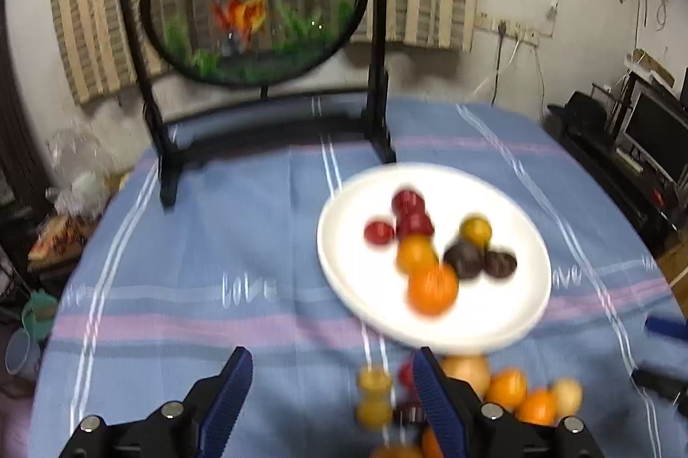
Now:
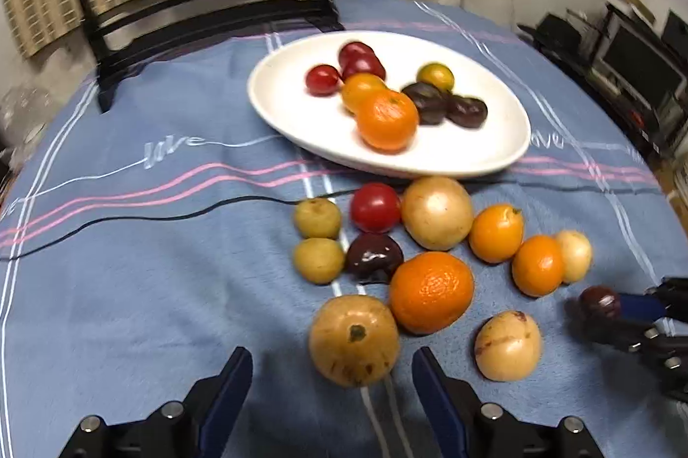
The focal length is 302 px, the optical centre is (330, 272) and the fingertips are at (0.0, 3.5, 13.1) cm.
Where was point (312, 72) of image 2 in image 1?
[371, 226]
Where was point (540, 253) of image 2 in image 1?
[536, 406]
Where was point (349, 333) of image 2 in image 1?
out of view
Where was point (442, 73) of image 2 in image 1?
[481, 228]
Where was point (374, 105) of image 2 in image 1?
[424, 284]
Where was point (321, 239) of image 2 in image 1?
[377, 401]
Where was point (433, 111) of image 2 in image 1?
[471, 270]
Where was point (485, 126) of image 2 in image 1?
[513, 278]
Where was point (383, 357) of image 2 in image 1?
out of view
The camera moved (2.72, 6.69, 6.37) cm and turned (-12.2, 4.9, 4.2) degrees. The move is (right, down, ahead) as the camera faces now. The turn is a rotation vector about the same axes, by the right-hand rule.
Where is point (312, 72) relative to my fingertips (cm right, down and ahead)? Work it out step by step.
Same point in image 1: (371, 226)
Lens distortion: too large to triangulate
Depth by eye ≈ 22.8 cm
Right of the camera ≈ -1.6 cm
Down from the camera ≈ -18.1 cm
Offset = (right, down, depth) - fingertips = (-1.6, -18.1, 22.8) - (0.0, 3.5, 13.1) = (-1.6, -21.6, 9.7) cm
Between the fingers? no
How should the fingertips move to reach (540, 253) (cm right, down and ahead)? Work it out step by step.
Same point in image 1: (536, 406)
Lens distortion: too large to triangulate
Depth by eye ≈ 15.1 cm
Right of the camera ≈ 12.7 cm
Down from the camera ≈ -1.2 cm
Offset = (right, down, depth) - fingertips = (12.7, -1.2, 15.1) - (0.0, 3.5, 13.1) = (12.7, -4.7, 2.0) cm
Between the fingers? no
